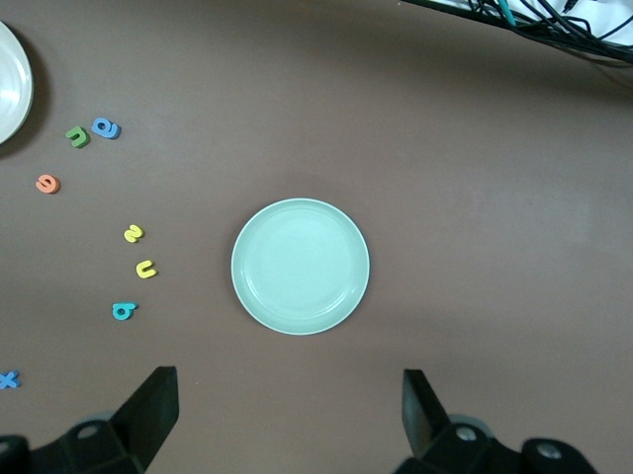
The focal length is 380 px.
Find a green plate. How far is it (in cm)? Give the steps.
Pixel: (300, 264)
Edges: (231, 266), (369, 266)
Span in pixels = 369 - 231 = 138 px
Actual span ~ 19.7 cm
Distance = focal length * actual span / span in pixels = 380 * 19.7 / 138 = 54.2 cm
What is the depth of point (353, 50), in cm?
55.4
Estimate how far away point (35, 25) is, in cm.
52.8
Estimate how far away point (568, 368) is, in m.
0.611
